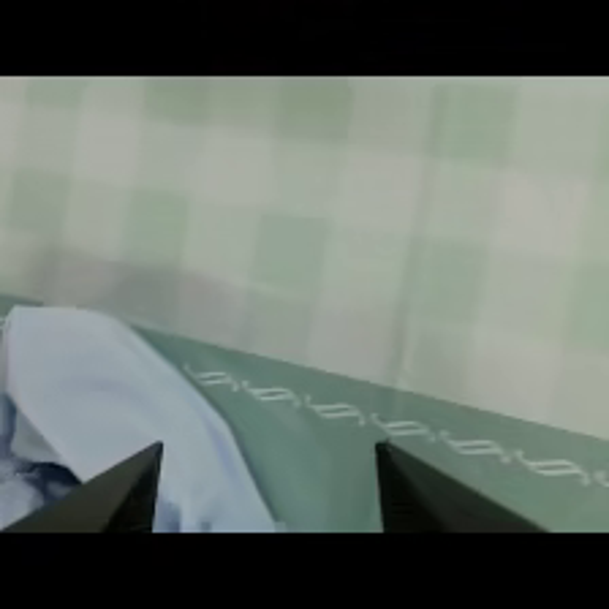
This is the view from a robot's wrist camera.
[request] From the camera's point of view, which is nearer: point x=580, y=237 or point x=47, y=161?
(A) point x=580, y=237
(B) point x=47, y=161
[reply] (A) point x=580, y=237
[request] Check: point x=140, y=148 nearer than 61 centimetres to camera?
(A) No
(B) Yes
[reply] (B) Yes
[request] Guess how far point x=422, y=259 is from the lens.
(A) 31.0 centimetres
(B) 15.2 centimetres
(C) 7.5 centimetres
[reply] (A) 31.0 centimetres
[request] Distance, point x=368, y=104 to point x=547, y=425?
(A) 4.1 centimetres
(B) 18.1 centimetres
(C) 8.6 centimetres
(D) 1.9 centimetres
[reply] (B) 18.1 centimetres
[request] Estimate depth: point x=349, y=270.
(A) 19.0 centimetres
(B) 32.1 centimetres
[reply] (B) 32.1 centimetres
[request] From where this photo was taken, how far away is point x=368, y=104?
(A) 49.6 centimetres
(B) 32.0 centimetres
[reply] (B) 32.0 centimetres
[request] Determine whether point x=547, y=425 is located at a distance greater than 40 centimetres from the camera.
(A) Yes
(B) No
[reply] (B) No
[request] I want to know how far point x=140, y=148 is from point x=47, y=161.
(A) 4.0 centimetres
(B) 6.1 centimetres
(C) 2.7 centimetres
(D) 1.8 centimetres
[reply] (B) 6.1 centimetres
